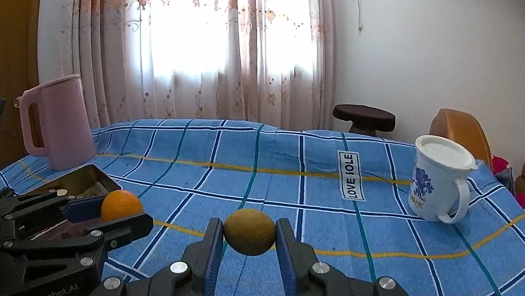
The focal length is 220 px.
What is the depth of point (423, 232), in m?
0.210
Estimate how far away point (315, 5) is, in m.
1.695
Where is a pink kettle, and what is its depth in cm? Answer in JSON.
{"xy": [69, 145], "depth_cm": 39.9}
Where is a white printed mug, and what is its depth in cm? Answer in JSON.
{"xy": [432, 183], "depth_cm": 21.2}
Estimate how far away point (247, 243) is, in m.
0.109
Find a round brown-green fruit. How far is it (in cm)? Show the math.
Location: (249, 231)
Endpoints: (249, 208), (249, 255)
Span in pixels = 255 - 208 = 47 px
True span ≈ 2.5 cm
Depth = focal length * true span / span in pixels = 220 * 2.5 / 47 = 11.7 cm
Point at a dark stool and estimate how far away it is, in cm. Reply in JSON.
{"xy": [369, 120], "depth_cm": 168.4}
